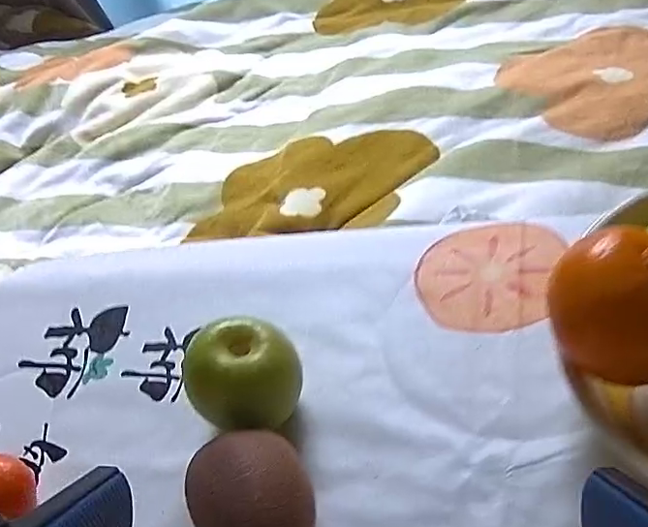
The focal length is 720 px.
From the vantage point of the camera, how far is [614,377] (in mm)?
245

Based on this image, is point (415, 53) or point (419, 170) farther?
point (415, 53)

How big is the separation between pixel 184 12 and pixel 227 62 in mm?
366

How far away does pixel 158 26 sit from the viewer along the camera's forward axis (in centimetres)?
126.6

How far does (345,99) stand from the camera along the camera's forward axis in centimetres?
93.2

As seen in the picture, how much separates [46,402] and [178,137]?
674 mm

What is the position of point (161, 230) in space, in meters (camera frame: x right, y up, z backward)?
(-0.194, 0.041, -0.848)

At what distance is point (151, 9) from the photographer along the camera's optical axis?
168.9 cm

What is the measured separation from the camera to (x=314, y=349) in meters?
0.356

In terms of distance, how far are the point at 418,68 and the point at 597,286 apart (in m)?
0.759

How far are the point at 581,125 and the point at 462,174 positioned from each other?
0.164 metres

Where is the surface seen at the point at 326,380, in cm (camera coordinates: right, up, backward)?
(0.1, -5.5, -33.7)

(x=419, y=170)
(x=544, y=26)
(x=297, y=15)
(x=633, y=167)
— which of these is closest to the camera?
(x=633, y=167)

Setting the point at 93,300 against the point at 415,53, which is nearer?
the point at 93,300

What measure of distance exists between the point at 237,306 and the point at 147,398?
0.237 feet

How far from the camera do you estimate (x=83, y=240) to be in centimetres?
87.9

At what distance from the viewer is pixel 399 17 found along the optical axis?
3.604ft

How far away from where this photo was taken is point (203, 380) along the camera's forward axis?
301 mm

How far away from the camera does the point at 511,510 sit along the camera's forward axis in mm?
261

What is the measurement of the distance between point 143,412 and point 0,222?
0.739 meters

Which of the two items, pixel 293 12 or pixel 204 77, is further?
pixel 293 12

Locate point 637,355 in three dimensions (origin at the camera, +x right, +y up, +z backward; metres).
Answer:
(0.111, -0.031, -0.237)

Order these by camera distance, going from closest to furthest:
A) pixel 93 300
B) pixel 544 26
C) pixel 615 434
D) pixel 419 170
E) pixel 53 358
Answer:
pixel 615 434 → pixel 53 358 → pixel 93 300 → pixel 419 170 → pixel 544 26
